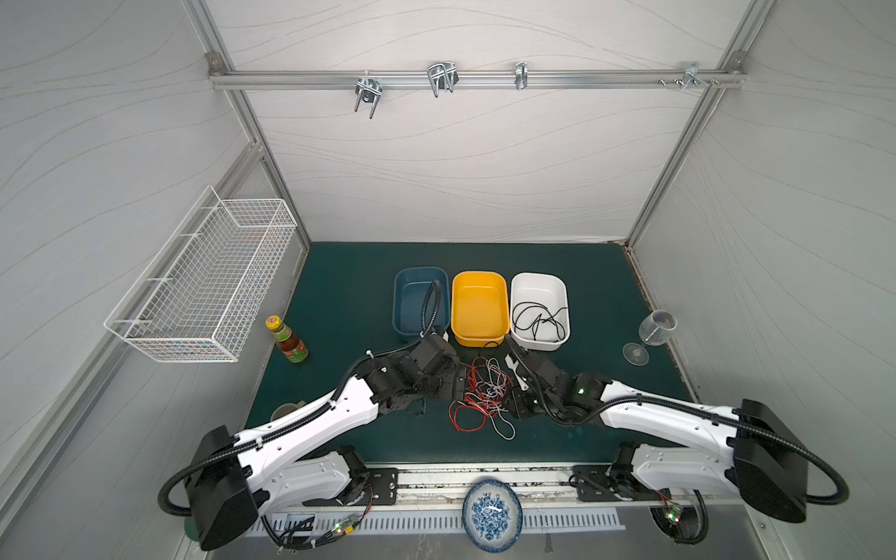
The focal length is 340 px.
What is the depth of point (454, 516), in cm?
71.6
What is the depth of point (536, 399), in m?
0.647
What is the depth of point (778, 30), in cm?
71.4
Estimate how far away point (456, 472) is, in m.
0.780
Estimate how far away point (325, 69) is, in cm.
82.3
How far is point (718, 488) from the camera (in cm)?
50.1
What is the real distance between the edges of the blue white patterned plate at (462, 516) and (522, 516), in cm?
12.2
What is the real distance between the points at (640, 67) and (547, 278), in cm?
60.1
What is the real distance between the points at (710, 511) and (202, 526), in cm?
91.4
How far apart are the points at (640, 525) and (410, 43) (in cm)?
116.0
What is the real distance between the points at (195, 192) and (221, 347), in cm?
38.7
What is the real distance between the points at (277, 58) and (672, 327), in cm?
113.3
